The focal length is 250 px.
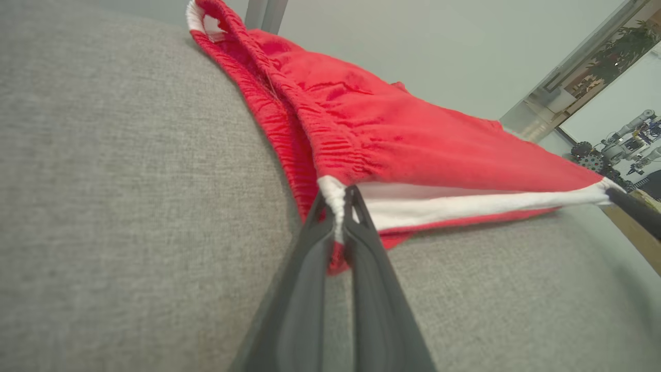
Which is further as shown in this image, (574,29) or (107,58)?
(574,29)

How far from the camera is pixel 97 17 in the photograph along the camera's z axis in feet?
0.42

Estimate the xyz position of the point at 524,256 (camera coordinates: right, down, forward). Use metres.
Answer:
(0.125, 0.054, 0.161)

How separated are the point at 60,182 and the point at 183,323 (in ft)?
0.18

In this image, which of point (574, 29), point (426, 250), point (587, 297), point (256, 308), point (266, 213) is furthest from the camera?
point (574, 29)

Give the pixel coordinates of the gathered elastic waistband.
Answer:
(331, 144)

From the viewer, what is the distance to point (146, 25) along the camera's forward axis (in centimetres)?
14.4

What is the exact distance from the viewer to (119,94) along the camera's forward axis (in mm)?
100

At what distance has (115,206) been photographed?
0.242 ft

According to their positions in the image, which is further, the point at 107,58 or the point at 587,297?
the point at 587,297

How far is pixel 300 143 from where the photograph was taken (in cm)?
12.5

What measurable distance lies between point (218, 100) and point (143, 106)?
33 mm

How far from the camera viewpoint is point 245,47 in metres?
0.15

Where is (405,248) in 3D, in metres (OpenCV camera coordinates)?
(0.035, 0.036, 0.119)

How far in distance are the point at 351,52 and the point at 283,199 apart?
57.4 cm

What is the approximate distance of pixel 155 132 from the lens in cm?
9.7

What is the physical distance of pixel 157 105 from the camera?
0.347 feet

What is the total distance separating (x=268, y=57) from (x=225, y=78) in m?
0.03
